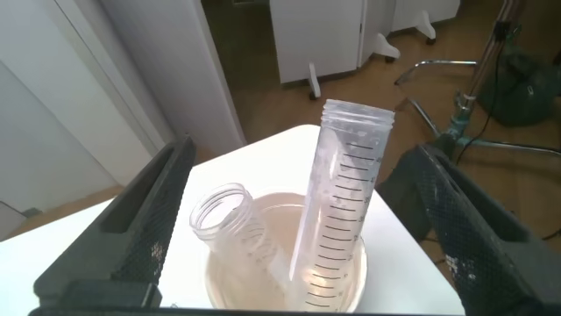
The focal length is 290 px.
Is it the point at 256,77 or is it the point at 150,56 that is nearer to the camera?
the point at 150,56

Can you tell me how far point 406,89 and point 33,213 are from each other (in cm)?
178.0

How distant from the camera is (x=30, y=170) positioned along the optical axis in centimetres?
106.7

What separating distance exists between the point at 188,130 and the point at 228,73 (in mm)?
586

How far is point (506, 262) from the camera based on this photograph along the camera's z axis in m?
0.071

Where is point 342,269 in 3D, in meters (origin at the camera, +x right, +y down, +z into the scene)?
(0.028, 0.048, 0.127)

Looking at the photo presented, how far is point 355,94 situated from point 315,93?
20.2cm

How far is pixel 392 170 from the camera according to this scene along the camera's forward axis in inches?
40.65

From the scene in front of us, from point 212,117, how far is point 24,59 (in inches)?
21.56

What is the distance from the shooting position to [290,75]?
1417 mm

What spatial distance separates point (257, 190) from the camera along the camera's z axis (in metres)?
0.267

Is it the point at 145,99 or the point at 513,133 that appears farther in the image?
the point at 513,133

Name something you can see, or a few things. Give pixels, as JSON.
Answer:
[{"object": "clear graduated test tube", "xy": [345, 202]}]

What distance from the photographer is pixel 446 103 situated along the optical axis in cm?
128.5

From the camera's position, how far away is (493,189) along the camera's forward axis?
0.992m

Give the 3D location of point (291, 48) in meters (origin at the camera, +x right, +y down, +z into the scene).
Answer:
(0.060, -0.520, 1.310)

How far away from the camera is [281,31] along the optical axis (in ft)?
4.062

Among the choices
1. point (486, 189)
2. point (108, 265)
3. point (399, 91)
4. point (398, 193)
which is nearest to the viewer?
point (108, 265)
